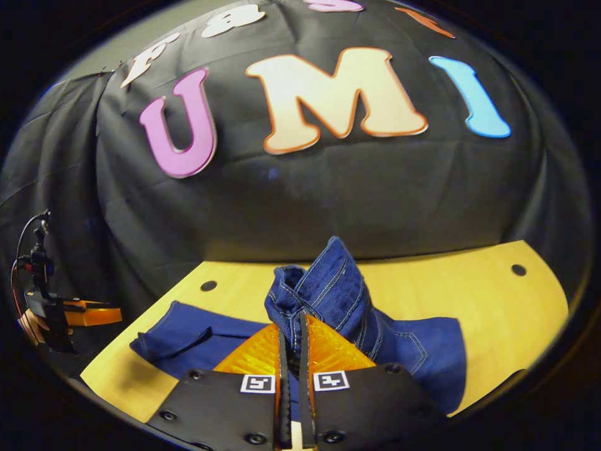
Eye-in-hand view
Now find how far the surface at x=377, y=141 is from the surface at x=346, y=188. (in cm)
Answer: 14.7 cm
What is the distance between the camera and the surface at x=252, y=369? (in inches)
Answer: 2.7 in
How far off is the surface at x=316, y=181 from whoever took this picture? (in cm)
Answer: 45.2 cm
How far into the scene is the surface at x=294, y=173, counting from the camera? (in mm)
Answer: 451 mm
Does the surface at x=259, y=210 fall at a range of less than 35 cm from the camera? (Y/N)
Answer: N
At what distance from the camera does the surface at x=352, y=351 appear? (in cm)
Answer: 8.5 cm
